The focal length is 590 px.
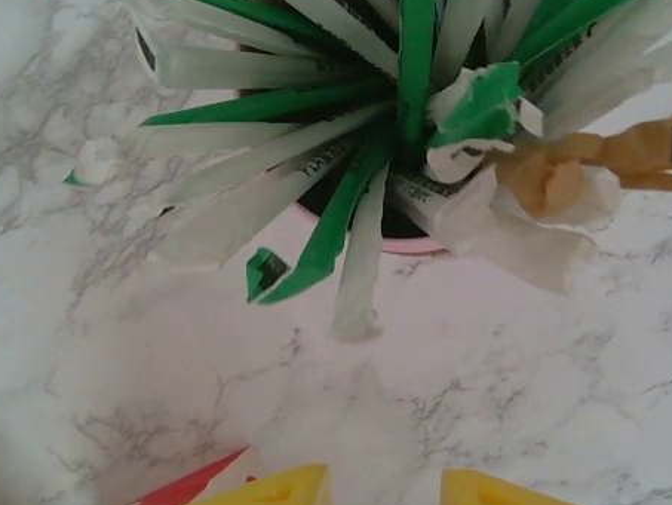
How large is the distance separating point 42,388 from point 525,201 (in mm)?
340

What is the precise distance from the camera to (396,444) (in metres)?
0.317

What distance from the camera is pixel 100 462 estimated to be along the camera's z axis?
35.0 cm

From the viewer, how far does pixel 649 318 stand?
29.3 centimetres

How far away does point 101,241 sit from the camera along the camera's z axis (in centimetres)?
35.4

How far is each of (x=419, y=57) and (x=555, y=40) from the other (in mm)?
41

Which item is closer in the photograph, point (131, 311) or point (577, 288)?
point (577, 288)

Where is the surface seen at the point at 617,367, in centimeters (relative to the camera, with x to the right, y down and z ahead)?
(14.9, 6.1, 29.5)

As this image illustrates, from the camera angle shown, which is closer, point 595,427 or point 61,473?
point 595,427

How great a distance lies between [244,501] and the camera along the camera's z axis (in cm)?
7.7

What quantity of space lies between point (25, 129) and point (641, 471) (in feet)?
1.315

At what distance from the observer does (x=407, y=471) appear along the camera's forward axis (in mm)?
315

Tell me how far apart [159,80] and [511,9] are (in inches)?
3.97

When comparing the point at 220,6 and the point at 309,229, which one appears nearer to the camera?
the point at 220,6

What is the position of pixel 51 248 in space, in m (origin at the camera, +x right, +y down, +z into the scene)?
(-0.169, -0.002, 0.360)

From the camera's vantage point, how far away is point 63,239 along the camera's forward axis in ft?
1.177

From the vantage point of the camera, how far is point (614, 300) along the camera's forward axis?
0.297 m

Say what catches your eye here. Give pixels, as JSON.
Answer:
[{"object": "straws", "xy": [411, 86]}]
